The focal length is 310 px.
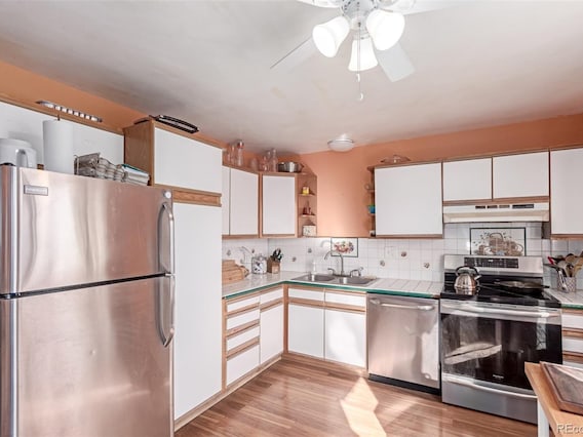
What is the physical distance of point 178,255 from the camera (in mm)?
2176

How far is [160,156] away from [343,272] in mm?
2426

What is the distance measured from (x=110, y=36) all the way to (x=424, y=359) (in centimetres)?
315

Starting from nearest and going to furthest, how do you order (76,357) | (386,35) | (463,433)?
(386,35) < (76,357) < (463,433)

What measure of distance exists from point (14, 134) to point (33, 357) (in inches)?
45.2

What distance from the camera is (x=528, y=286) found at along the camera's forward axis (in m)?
2.69

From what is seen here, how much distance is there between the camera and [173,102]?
2.39 meters

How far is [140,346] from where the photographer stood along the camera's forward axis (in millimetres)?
1649

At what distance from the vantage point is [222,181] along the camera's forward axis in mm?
2917

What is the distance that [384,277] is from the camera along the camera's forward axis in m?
3.49

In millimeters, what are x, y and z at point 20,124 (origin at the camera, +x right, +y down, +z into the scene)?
(-1433, -496, 1670)

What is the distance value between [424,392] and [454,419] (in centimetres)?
38

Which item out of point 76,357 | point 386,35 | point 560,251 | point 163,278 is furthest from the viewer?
point 560,251

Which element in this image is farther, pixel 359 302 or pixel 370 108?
pixel 359 302

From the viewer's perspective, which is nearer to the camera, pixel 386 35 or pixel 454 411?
pixel 386 35

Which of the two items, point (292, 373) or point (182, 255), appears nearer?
point (182, 255)

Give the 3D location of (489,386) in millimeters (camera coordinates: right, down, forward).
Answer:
(1513, 1285, 2388)

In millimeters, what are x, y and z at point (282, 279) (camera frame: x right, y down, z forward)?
(-95, 669, 3437)

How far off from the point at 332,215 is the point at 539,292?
2091 millimetres

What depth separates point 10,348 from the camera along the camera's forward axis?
1.19m

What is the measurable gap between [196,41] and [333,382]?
2.90 metres

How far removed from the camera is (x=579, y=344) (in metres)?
2.18

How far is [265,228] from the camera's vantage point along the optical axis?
3607 millimetres
